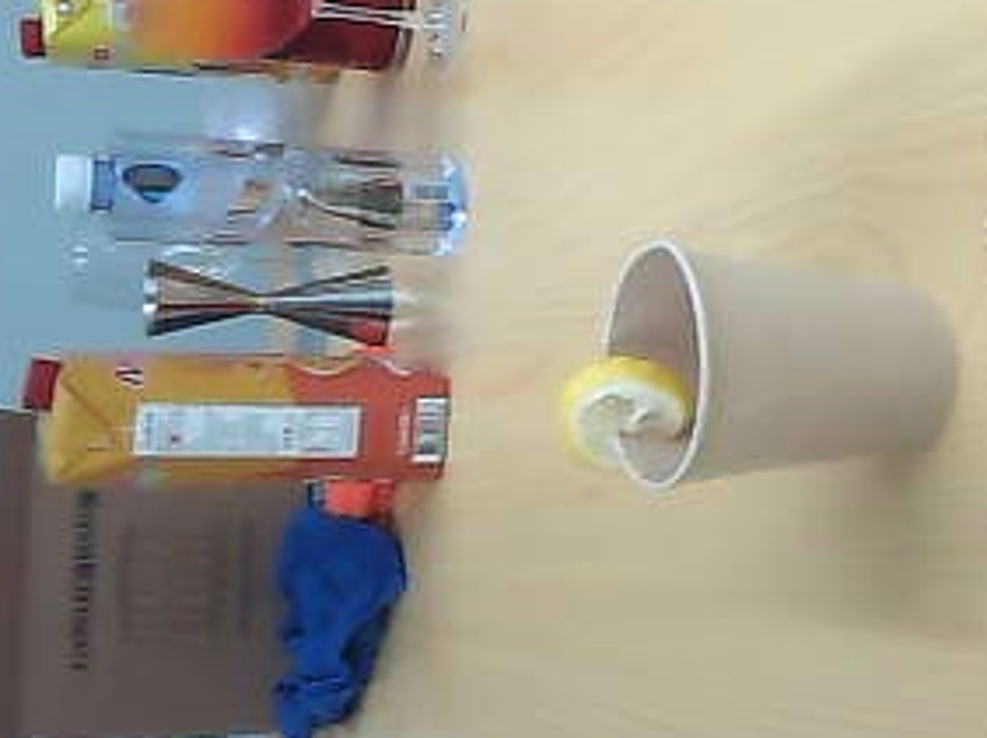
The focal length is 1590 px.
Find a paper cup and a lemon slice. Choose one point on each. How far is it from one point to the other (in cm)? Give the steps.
Paper cup: at (810, 365), depth ≈ 47.3 cm
Lemon slice: at (614, 400), depth ≈ 50.6 cm
Gap across the image ≈ 5.9 cm
Depth gap = 50.6 - 47.3 = 3.3 cm
Distance = sqrt(gap across the image^2 + depth gap^2) = sqrt(5.9^2 + 3.3^2) = 6.8 cm
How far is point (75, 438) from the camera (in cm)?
90.1
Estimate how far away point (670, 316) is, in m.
0.52
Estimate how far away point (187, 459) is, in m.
0.92
